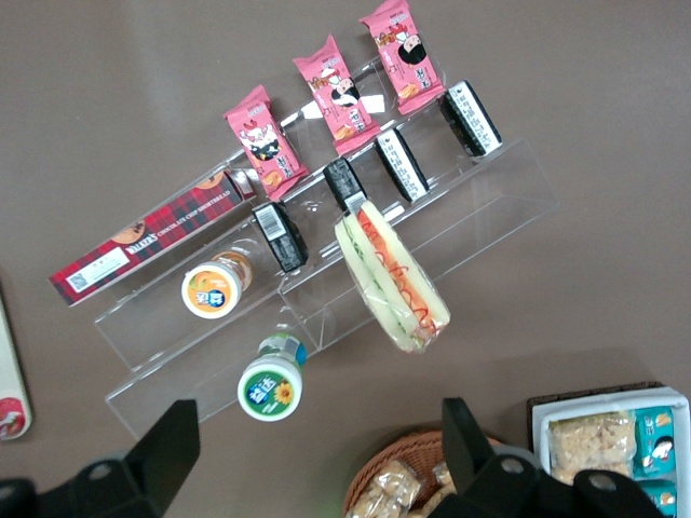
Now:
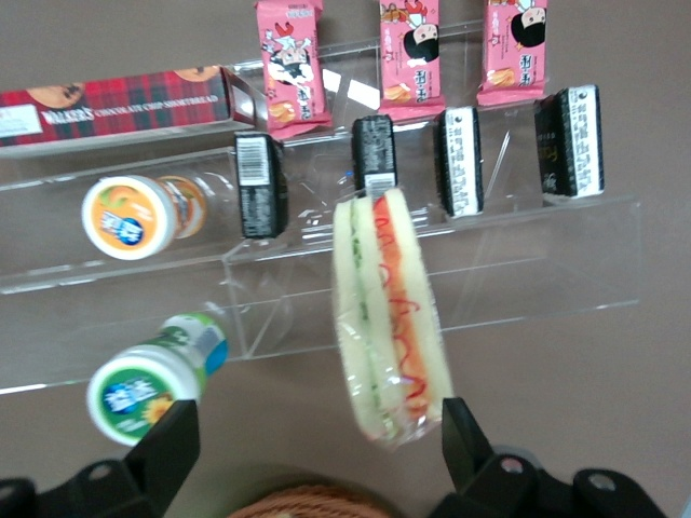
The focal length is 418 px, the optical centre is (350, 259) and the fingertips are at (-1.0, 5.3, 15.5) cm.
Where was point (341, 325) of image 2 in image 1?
[367, 297]
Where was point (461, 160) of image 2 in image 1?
[400, 164]
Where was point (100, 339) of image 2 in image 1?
[222, 376]
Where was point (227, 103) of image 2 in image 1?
[236, 191]
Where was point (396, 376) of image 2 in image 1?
[408, 312]
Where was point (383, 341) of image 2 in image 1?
[395, 296]
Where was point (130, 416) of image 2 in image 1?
[267, 402]
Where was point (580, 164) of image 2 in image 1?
[478, 132]
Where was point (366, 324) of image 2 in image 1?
[381, 291]
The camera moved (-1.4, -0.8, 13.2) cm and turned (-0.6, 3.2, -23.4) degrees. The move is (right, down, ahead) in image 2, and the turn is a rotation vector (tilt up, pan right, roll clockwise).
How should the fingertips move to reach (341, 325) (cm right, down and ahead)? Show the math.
Same point in image 1: (367, 297)
Lens distortion: small
With the camera's turn undone = (367, 297) rotated by (0.6, -3.2, 23.4) degrees = (329, 292)
Disparity in y = 292 − 325 = -33 px
Pixels from centre = 292 − 259 = 33 px
Depth = (focal length × move down − pixels from centre × move ahead) / disparity = (418 × (-0.8) − 33 × 13.2) / (-33) = (-334.4 − 435.6) / (-33) = -770 / (-33) = 23.3 cm
Right of the camera = (x − centre x) × depth / focal length = (341 − 350) × 23.3 / 418 = -0.5 cm
Down from the camera = (y − centre y) × depth / focal length = (325 − 259) × 23.3 / 418 = 3.7 cm
Offset = (right, down, depth) − fingertips = (-0.5, 3.7, 23.3) − (-1.0, 5.3, 15.5) = (0.5, -1.6, 7.8) cm
Between the fingers? no
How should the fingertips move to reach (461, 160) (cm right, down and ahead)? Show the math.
Same point in image 1: (400, 164)
Lens distortion: small
With the camera's turn undone = (400, 164) rotated by (0.6, -3.2, 23.4) degrees = (411, 183)
Disparity in x = 411 − 461 = -50 px
Pixels from centre = 411 − 350 = 61 px
Depth = (focal length × move right − pixels from centre × move ahead) / disparity = (418 × (-1.4) − 61 × 13.2) / (-50) = (-585.2 − 805.2) / (-50) = -1390.4 / (-50) = 27.8 cm
Right of the camera = (x − centre x) × depth / focal length = (461 − 350) × 27.8 / 418 = 7.4 cm
Down from the camera = (y − centre y) × depth / focal length = (160 − 259) × 27.8 / 418 = -6.6 cm
Offset = (right, down, depth) − fingertips = (7.4, -6.6, 27.8) − (-1.0, 5.3, 15.5) = (8.4, -11.9, 12.3) cm
Between the fingers? no
